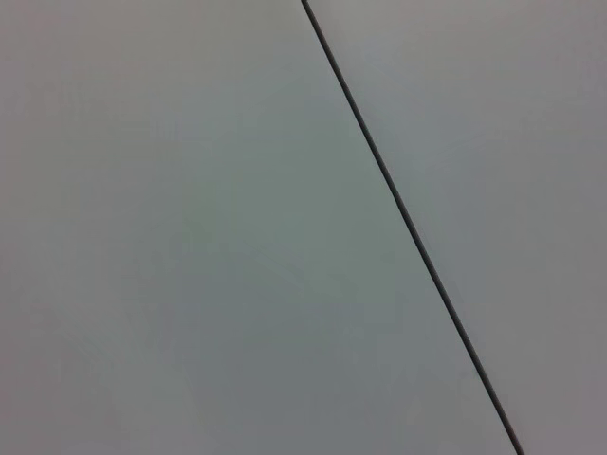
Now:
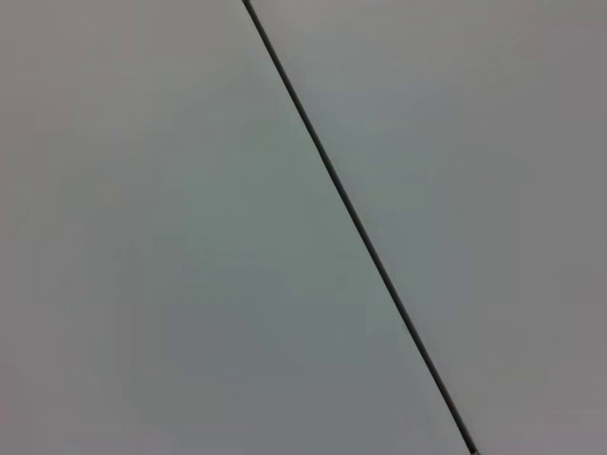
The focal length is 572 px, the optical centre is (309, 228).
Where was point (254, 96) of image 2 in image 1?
[337, 148]
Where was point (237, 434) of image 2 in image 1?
out of view
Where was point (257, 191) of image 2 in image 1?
[337, 236]
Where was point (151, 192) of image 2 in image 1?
[241, 234]
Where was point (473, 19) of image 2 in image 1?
[547, 79]
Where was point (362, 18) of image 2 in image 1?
[440, 77]
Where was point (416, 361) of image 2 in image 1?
[487, 406]
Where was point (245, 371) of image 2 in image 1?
[322, 405]
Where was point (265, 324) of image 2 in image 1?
[341, 362]
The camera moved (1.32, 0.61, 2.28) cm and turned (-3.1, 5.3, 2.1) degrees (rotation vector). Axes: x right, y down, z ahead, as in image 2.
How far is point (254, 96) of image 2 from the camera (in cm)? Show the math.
Same point in image 1: (337, 148)
Lens distortion: small
Without the rotation = (337, 148) rotated by (3.1, -5.3, -2.1) degrees = (281, 116)
Disparity in x = 281 - 254 = 27 px
Pixels from centre = 281 - 309 = -28 px
Depth = (focal length * move right - pixels from centre * move ahead) / disparity = (572 * 1.32 - (-28) * 2.28) / 27 = (755.04 - (-63.84)) / 27 = 818.88 / 27 = 30.3 cm
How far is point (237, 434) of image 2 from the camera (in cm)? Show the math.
Same point in image 1: out of view, so can't triangulate
Estimated depth: about 27.5 cm
